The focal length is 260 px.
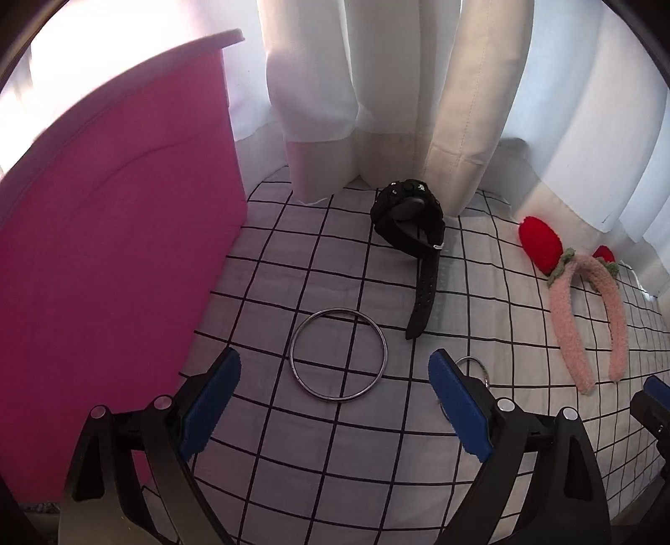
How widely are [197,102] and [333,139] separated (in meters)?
0.134

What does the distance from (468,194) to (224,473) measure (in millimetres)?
329

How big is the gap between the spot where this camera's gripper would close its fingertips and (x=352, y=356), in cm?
5.8

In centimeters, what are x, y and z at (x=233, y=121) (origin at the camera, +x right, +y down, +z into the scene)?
(-10.3, -16.0, 21.0)

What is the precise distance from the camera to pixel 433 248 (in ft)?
0.671

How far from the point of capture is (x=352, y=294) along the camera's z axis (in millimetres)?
209

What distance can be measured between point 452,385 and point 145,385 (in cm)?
18.1

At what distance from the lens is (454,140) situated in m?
0.194

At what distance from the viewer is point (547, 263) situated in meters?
0.202

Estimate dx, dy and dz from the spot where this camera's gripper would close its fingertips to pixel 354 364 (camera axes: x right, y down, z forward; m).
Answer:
(0.014, 0.027, 0.049)

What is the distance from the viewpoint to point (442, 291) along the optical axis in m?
0.209

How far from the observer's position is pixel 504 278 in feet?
0.708

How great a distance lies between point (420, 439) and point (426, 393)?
35 mm

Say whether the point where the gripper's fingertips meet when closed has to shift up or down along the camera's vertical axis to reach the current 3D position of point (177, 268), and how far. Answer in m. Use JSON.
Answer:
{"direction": "up", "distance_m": 0.043}

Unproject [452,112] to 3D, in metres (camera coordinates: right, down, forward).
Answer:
(0.104, -0.150, 0.176)

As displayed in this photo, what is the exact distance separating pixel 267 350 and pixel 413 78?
26.5 cm

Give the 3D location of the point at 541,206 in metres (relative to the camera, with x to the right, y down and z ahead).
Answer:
(0.230, -0.083, 0.209)

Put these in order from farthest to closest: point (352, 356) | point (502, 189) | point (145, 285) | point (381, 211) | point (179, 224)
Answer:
point (502, 189) > point (381, 211) > point (352, 356) > point (179, 224) > point (145, 285)

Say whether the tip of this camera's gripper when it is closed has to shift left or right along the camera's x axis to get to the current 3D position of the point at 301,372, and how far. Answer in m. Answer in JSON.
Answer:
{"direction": "left", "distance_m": 0.024}

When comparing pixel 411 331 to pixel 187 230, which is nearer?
pixel 187 230

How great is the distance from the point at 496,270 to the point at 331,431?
0.684 ft

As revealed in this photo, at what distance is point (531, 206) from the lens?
22.2 centimetres

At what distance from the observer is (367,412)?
161mm

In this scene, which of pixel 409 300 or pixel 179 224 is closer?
pixel 179 224

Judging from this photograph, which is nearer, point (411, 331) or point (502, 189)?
point (411, 331)

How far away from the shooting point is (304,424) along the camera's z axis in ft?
0.515

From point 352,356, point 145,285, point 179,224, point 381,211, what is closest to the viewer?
point 145,285
